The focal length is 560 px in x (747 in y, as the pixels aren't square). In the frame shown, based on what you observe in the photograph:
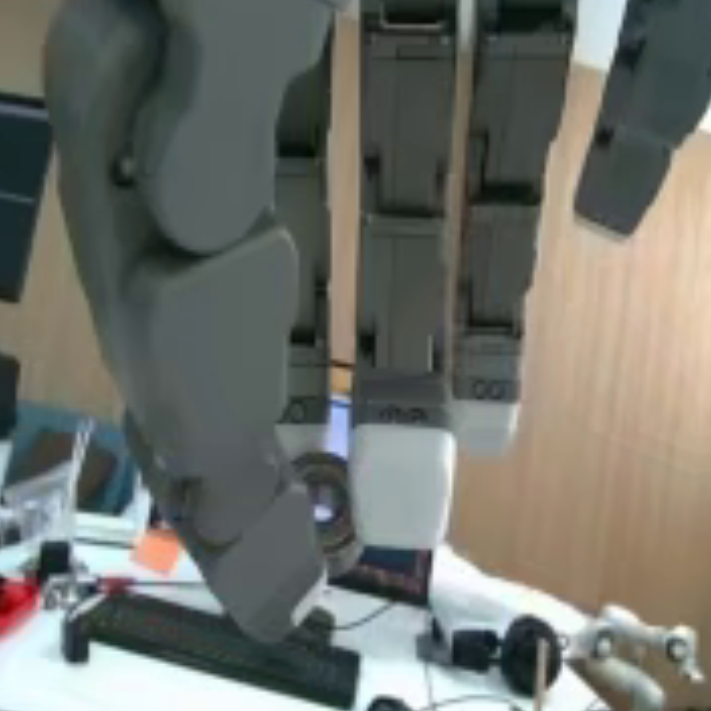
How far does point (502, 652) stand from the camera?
100.8 cm

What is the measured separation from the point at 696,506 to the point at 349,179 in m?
2.140

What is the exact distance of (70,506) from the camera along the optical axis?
1.125m

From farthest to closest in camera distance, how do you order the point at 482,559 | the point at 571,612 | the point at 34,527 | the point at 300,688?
the point at 482,559, the point at 571,612, the point at 34,527, the point at 300,688

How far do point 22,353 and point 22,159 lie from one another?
1.727 m

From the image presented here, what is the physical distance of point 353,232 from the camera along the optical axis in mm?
2688

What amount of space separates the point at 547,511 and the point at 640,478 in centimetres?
53.3

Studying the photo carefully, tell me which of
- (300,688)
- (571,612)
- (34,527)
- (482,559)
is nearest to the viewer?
(300,688)

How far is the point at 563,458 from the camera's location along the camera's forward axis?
100.84 inches

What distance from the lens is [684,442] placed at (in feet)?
8.918

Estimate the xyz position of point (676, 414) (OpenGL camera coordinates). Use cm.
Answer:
(161.8, -22.3, -271.0)

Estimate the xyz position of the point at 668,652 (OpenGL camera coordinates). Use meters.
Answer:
(1.374, -0.983, -2.345)

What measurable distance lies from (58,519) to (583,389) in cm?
224.4

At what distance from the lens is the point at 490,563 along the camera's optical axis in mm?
2467

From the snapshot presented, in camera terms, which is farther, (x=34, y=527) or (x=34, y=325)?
(x=34, y=325)

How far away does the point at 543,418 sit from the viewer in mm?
2549

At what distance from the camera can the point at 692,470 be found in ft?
8.923

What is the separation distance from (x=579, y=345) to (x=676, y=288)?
602mm

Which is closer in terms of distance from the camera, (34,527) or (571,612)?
(34,527)

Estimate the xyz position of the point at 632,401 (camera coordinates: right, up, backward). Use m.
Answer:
(1.353, -0.171, -2.644)

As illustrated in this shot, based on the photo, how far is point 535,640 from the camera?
97.9 centimetres

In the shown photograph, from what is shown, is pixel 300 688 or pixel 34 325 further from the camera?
pixel 34 325

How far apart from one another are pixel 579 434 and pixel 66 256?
2487 mm
